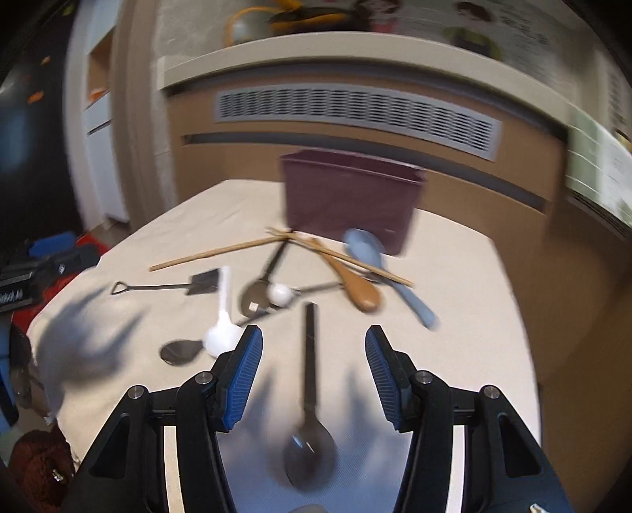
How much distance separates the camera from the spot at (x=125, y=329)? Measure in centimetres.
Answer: 19.1 centimetres
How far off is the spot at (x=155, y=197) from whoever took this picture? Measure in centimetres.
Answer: 57.8 centimetres
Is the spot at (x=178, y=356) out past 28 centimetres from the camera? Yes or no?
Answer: no
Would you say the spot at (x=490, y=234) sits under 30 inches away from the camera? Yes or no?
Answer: yes
